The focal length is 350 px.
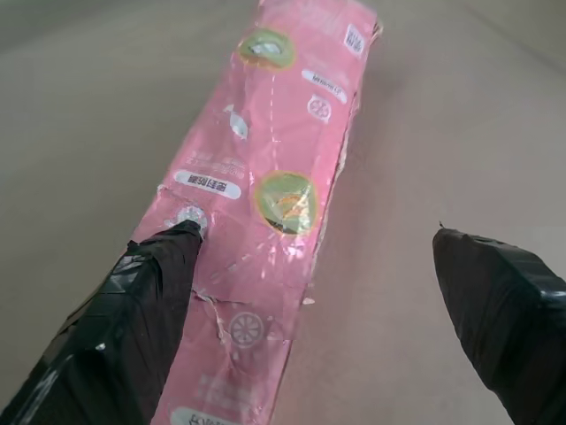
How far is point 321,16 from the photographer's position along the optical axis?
0.486 ft

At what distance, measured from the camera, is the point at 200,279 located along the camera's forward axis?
0.100 meters

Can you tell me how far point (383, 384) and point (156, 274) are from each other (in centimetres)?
9.6

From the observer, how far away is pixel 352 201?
6.43 inches

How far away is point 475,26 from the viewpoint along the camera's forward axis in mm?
216

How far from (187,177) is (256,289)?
42 mm

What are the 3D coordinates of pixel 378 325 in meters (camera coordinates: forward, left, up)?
(0.136, -0.039, -0.044)

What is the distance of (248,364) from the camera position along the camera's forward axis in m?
0.094

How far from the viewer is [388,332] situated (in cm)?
13.4

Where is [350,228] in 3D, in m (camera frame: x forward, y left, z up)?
(0.157, -0.032, -0.007)

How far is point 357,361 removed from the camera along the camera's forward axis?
131 millimetres

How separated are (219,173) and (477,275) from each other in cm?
7.7

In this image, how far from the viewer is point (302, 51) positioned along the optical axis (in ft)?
0.443

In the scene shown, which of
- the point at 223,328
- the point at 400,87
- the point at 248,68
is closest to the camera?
the point at 223,328

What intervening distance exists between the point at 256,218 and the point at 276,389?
0.049 meters

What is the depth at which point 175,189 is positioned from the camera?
0.359 feet

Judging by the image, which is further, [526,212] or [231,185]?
[526,212]

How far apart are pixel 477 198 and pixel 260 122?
10.7cm

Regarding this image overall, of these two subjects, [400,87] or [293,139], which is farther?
[400,87]

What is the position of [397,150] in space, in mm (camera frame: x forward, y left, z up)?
(175, -59, 31)

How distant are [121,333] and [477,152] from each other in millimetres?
176

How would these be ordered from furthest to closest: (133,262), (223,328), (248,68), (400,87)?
1. (400,87)
2. (248,68)
3. (223,328)
4. (133,262)

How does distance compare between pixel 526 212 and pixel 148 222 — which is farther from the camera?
pixel 526 212
